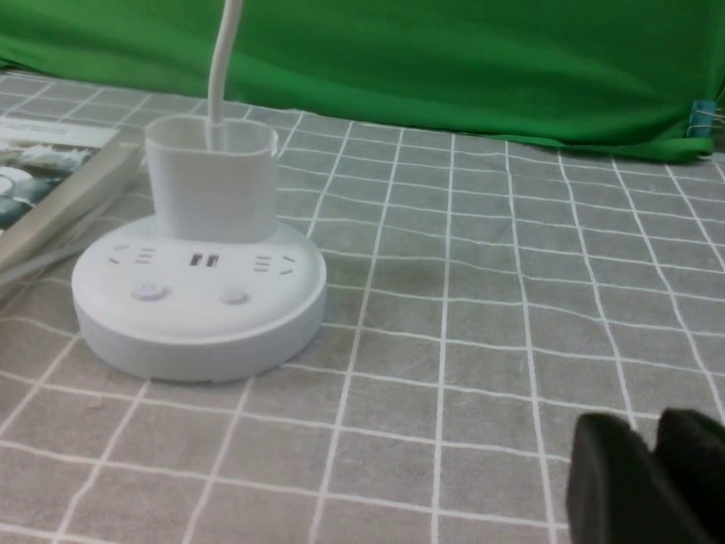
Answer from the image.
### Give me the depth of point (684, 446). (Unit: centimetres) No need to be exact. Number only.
11

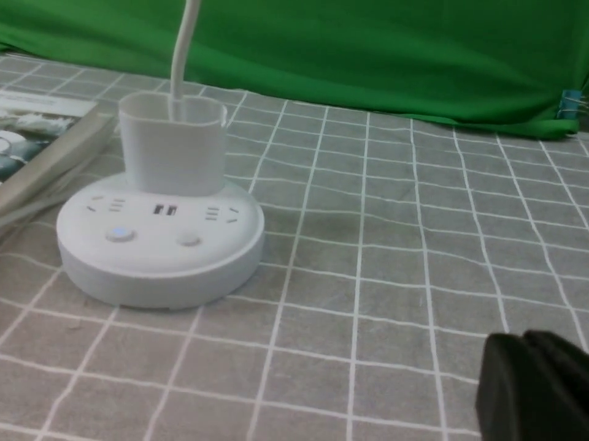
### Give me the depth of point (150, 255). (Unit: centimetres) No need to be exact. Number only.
34

